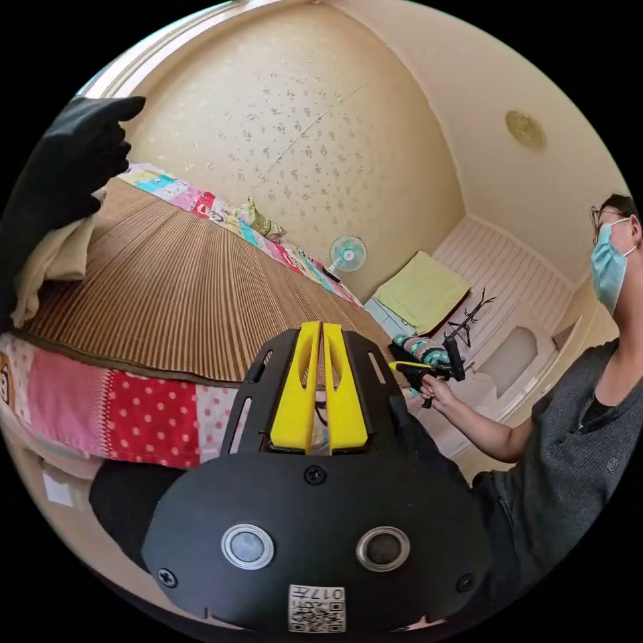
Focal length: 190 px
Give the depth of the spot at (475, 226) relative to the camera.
2736 mm
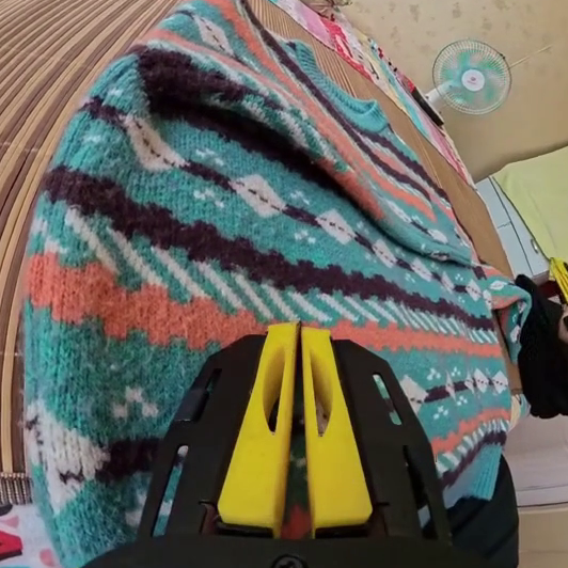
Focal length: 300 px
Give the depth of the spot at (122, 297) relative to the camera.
123 mm
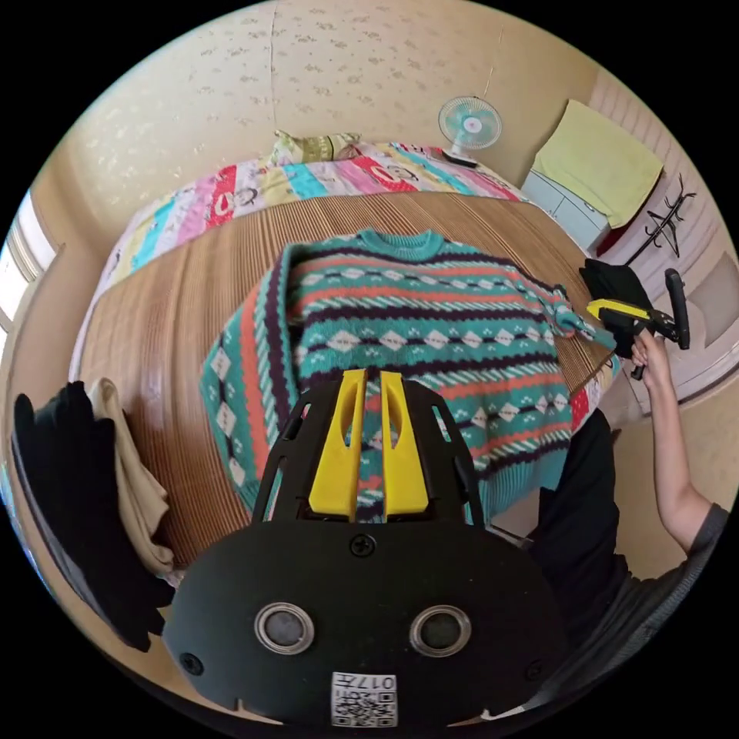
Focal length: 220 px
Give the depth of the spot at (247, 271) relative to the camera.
489 mm
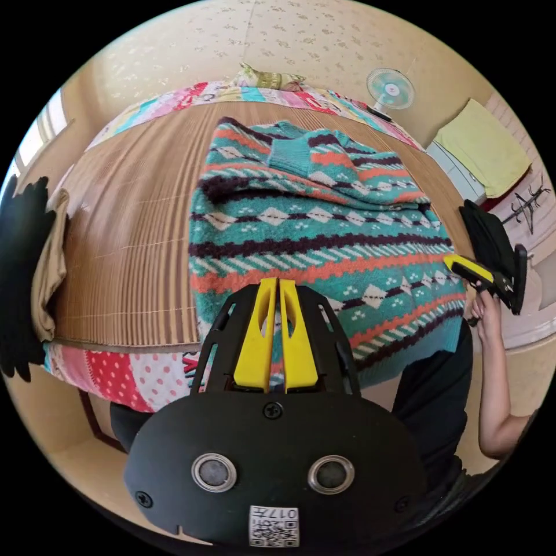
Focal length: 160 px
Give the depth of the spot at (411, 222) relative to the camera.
315 mm
